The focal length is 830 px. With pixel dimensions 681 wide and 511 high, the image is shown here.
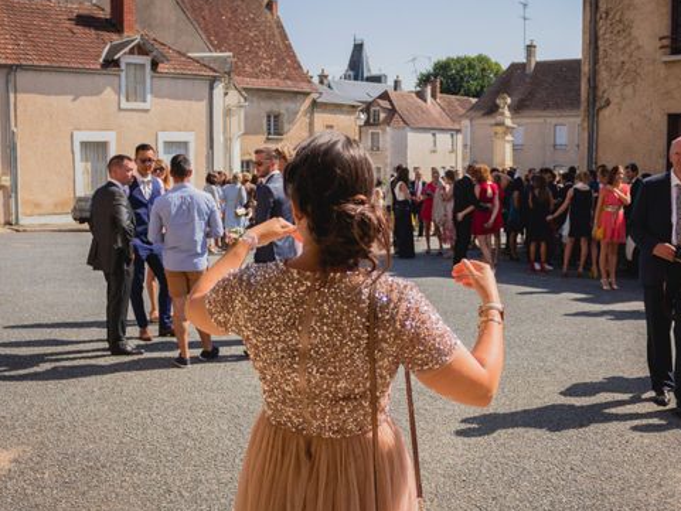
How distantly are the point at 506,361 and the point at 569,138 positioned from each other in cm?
4897

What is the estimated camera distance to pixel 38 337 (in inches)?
373

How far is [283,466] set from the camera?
2411mm

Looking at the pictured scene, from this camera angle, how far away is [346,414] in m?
2.33

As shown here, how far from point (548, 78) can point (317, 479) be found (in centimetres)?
5766

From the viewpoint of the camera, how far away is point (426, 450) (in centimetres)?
558

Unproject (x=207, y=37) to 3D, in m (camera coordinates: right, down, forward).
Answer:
(-6.28, -10.29, 39.17)

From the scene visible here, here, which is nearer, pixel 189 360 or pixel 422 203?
pixel 189 360

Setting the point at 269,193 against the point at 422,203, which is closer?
the point at 269,193

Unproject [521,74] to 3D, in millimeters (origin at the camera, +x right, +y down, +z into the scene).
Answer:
(12789, -12787, 58338)

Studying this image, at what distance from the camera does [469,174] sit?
1436cm

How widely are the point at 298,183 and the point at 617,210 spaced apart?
1198 centimetres

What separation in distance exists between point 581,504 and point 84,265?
13.6m

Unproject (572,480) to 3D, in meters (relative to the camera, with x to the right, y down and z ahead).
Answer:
(1.41, 1.37, 5.04)

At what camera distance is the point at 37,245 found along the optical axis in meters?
21.1

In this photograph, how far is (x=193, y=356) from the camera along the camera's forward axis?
8534 mm

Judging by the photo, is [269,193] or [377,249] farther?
[269,193]

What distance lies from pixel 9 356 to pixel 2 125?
68.2ft

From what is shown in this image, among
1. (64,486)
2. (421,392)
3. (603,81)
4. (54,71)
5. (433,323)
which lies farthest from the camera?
(54,71)

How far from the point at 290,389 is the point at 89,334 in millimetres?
7822

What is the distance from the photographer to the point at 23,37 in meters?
28.0

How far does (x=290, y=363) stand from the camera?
2305 mm

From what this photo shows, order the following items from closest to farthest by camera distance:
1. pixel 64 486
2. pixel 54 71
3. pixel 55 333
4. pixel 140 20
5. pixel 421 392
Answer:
pixel 64 486
pixel 421 392
pixel 55 333
pixel 54 71
pixel 140 20
